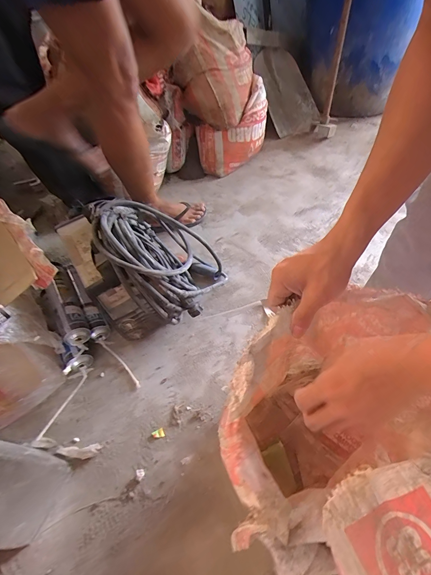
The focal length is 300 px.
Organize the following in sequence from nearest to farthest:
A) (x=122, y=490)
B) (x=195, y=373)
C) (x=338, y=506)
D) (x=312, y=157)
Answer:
(x=338, y=506)
(x=122, y=490)
(x=195, y=373)
(x=312, y=157)

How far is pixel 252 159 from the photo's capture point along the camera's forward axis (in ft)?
4.365

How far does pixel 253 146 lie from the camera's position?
4.268 ft

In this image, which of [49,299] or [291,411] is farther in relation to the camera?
[49,299]

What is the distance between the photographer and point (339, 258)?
291 millimetres

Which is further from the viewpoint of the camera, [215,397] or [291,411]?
[215,397]

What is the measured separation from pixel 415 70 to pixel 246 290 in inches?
28.08

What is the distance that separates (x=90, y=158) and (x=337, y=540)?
1209mm

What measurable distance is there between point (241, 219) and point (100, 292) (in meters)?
0.613

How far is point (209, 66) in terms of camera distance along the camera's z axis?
105.2 centimetres

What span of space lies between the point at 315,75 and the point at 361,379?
1.690 metres

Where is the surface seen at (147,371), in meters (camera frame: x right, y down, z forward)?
(-0.174, 0.229, 0.832)

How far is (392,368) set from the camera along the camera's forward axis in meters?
0.245

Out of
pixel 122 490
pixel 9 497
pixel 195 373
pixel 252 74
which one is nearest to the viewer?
pixel 9 497

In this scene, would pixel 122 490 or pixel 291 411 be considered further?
pixel 122 490

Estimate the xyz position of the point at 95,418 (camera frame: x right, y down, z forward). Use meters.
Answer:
(-0.291, 0.331, 0.785)

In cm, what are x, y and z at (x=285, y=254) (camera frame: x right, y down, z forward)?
(25.1, -11.2, 100.2)

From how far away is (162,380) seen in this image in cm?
80.7

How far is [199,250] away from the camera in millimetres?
1063

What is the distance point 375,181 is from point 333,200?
92.2cm

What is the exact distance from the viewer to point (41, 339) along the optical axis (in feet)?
2.449

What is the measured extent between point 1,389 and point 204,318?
501mm

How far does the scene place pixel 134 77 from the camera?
0.749 metres
